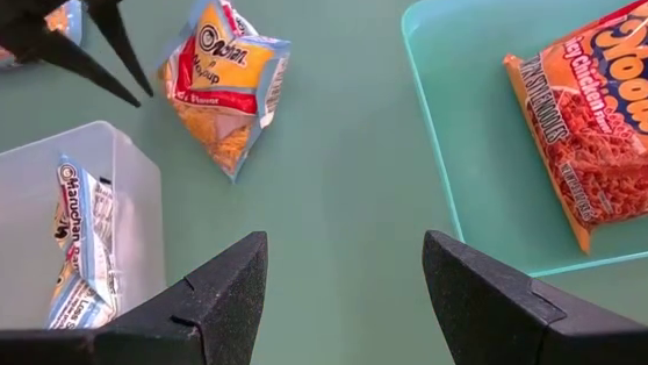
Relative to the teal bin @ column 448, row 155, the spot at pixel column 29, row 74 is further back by 13.8 cm.
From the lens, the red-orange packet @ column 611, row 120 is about 22.4 cm away.
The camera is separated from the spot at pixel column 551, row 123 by 24.5 cm.
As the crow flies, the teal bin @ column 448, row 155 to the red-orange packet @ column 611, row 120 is 9.9 cm.
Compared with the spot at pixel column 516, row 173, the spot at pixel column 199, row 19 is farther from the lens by 4.4 cm.
